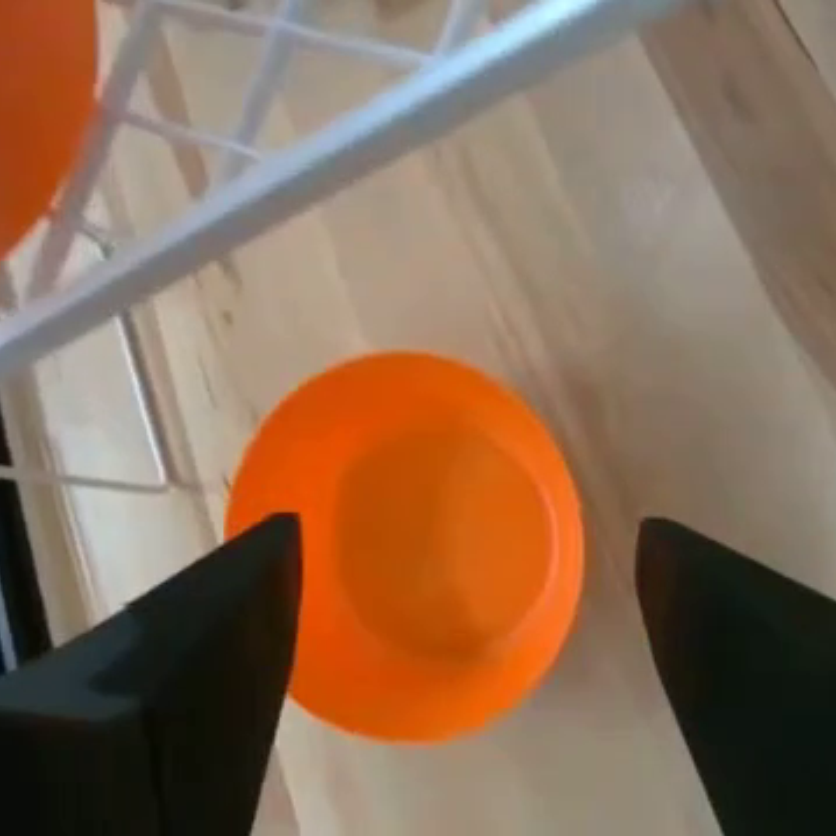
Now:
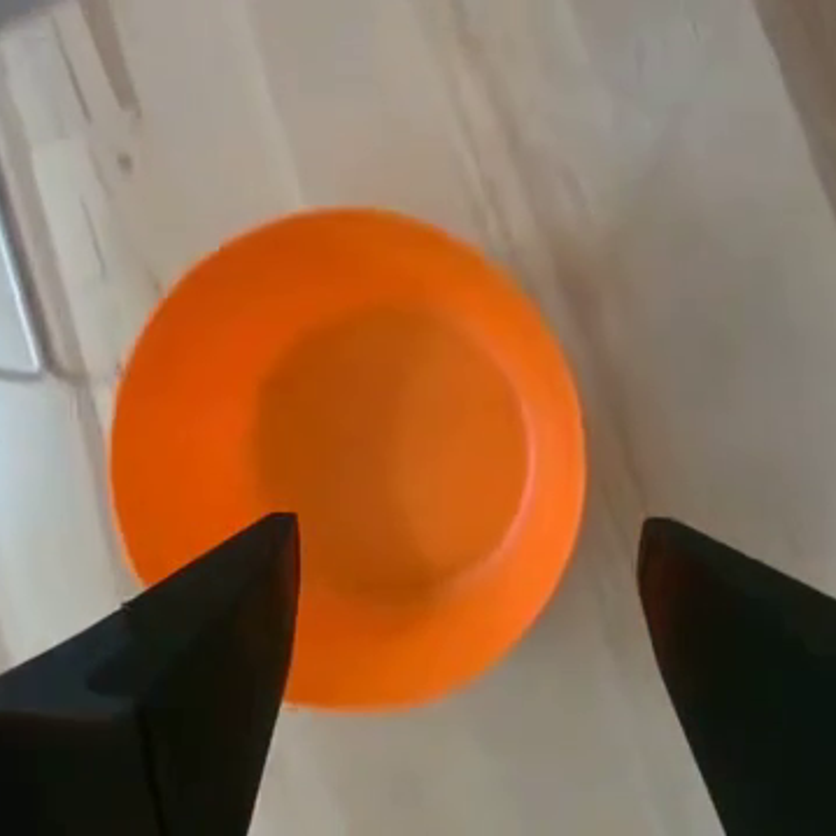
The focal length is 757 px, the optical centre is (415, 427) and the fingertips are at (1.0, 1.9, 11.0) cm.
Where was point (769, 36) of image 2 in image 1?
[716, 188]
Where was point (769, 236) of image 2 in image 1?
[733, 345]
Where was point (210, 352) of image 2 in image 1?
[296, 465]
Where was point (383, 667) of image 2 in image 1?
[443, 708]
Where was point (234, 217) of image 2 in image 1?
[310, 358]
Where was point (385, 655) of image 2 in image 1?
[445, 700]
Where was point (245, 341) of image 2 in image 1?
[322, 455]
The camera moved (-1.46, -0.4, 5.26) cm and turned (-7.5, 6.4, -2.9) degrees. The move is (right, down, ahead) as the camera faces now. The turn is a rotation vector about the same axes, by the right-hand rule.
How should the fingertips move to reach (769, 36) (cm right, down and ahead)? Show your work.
In image 1: (716, 188)
Lens distortion: small
Without the rotation = (716, 188) rotated by (7.5, -6.4, 2.9) degrees = (648, 100)
Parallax in x = 648 - 769 = -121 px
Pixels from centre = 648 - 415 = 233 px
Depth = (focal length × move right - pixels from centre × move ahead) / parallax = (757 × (-1.46) - 233 × 5.26) / (-121) = (-1105.22 - 1225.58) / (-121) = -2330.8 / (-121) = 19.3 cm
Right of the camera ≈ 9.1 cm
Down from the camera ≈ -10.1 cm
From the fingertips = (right, down, depth) - fingertips = (9.1, -10.1, 19.3) - (1.0, 1.9, 11.0) = (8.1, -12.0, 8.3) cm
Would the fingertips close on that exact spot? no
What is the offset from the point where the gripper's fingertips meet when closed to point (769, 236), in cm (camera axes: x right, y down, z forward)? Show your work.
In image 1: (733, 345)
Lens distortion: small
Without the rotation = (733, 345) rotated by (7.5, -6.4, 2.9) degrees = (649, 262)
Parallax in x = 649 - 769 = -120 px
Pixels from centre = 649 - 415 = 234 px
Depth = (focal length × move right - pixels from centre × move ahead) / parallax = (757 × (-1.46) - 234 × 5.26) / (-120) = (-1105.22 - 1230.84) / (-120) = -2336.06 / (-120) = 19.5 cm
Right of the camera = (x - centre x) × depth / focal length = (769 - 415) × 19.5 / 757 = 9.1 cm
Down from the camera = (y - centre y) × depth / focal length = (236 - 427) × 19.5 / 757 = -4.9 cm
From the fingertips = (right, down, depth) - fingertips = (9.1, -4.9, 19.5) - (1.0, 1.9, 11.0) = (8.1, -6.8, 8.5) cm
Would the fingertips close on that exact spot? no
